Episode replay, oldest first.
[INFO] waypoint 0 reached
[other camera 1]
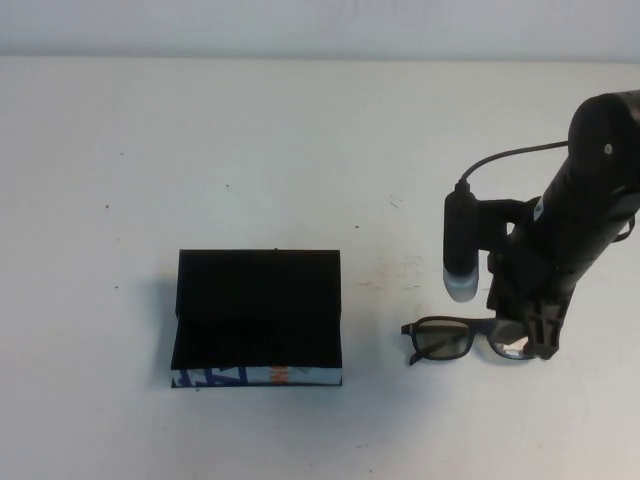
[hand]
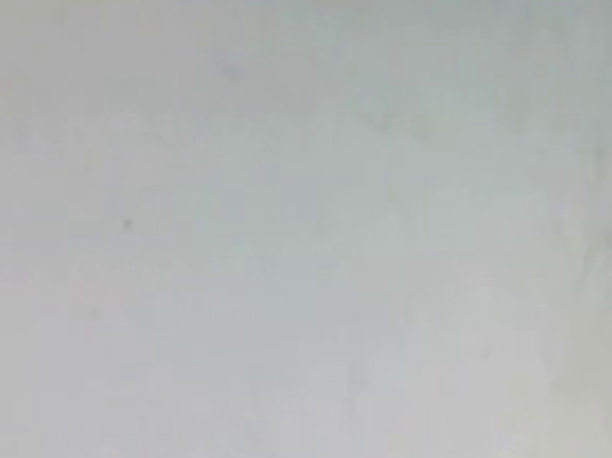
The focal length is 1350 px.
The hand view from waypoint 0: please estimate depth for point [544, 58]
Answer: In camera coordinates, point [544, 58] has a depth of 20.2 centimetres.
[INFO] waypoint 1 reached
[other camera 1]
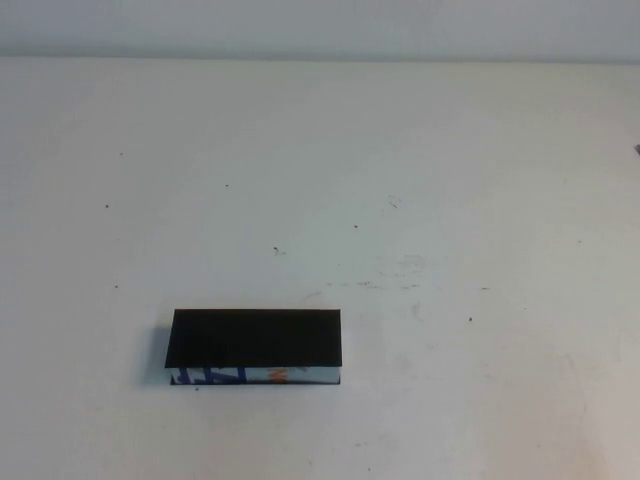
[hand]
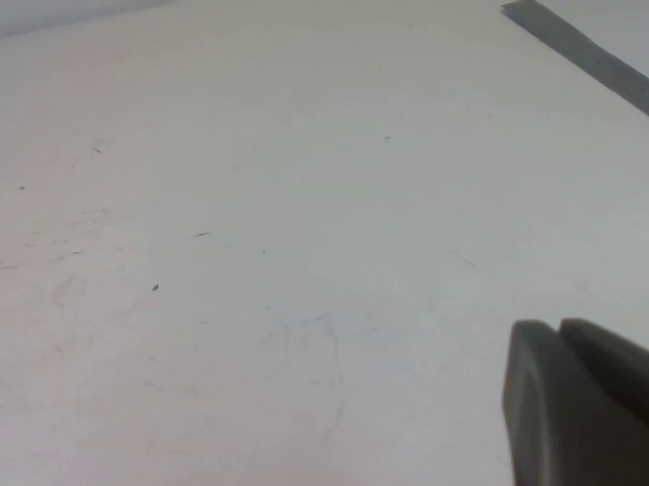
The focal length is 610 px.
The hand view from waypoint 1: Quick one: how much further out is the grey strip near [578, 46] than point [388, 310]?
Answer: The depth gap between point [388, 310] and the farther grey strip near [578, 46] is 19.1 centimetres.
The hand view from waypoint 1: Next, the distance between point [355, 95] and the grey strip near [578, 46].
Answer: Point [355, 95] and the grey strip near [578, 46] are 19.3 centimetres apart.
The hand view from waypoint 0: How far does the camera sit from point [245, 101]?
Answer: Point [245, 101] lies at roughly 20.6 centimetres from the camera.
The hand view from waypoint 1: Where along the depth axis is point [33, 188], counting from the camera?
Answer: The distance between the lens and point [33, 188] is 48.8 centimetres.
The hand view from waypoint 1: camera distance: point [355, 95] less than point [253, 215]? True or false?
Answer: False.
